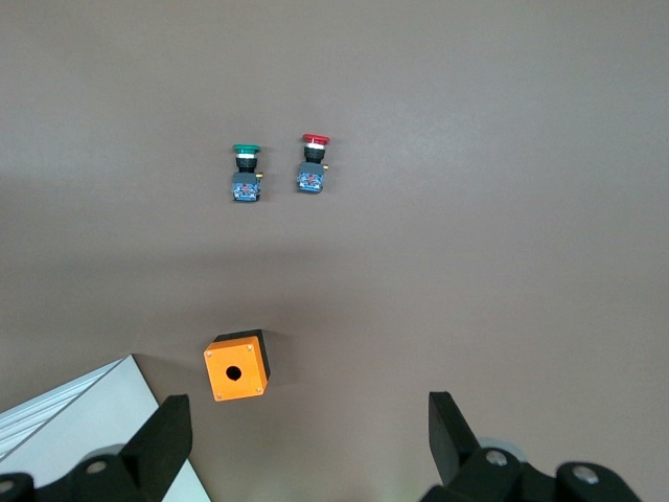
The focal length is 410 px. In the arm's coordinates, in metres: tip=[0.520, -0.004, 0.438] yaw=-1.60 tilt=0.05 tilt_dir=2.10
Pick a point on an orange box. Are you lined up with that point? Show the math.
Orange box: pixel (237, 366)
Going straight down, the gripper lands at: (339, 249)
Gap right in the image ≈ -0.144 m
Gap up in the image ≈ -0.157 m
Image right, in the arm's axes = (cos(yaw), sin(yaw)) = (cos(-1.60), sin(-1.60)) = (-0.029, -1.000)
Image up, in the arm's axes = (-sin(yaw), cos(yaw)) = (1.000, -0.029)
Move = gap right * image right + gap up * image up = -0.144 * (-0.029, -1.000) + (-0.157) * (1.000, -0.029) = (-0.153, 0.149) m
Goal = tip + move = (0.520, -0.004) + (-0.153, 0.149) = (0.367, 0.145) m
Length of the move = sqrt((-0.153)^2 + 0.149^2) = 0.214 m
Lined up (within 0.02 m)? 0.214 >= 0.02, so no
